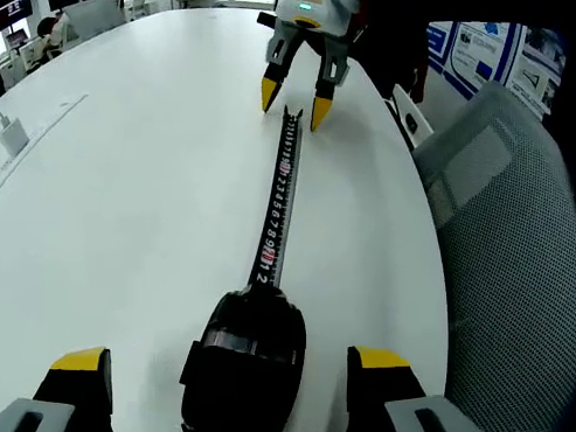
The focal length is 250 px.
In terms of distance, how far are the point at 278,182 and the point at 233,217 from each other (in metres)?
0.058

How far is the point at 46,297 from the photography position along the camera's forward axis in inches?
4.89

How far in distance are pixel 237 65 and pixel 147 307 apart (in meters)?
0.479

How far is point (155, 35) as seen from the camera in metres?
0.605

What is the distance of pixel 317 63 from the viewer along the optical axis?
1.763 ft

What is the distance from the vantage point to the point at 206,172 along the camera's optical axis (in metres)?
0.239

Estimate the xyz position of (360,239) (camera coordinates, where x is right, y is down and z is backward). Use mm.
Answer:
(70, 22, -229)

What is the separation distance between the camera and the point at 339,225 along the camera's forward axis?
0.765 feet

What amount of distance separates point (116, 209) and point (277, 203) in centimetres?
15.3

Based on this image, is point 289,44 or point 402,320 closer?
point 402,320

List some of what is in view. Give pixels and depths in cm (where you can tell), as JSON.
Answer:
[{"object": "case", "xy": [242, 374], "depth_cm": 7.2}, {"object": "blade", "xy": [276, 209], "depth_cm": 22.1}, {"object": "grey mesh chair", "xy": [512, 238]}]

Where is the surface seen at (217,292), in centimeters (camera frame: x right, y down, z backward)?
(-5.1, 5.6, -17.1)

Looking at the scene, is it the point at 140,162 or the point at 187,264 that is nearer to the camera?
the point at 187,264

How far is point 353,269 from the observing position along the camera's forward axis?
209 mm

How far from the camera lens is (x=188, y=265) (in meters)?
0.178

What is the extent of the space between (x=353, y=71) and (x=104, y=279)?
678 mm

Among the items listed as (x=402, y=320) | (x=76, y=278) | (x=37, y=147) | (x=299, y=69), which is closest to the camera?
(x=76, y=278)

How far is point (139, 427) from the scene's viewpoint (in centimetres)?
9.6
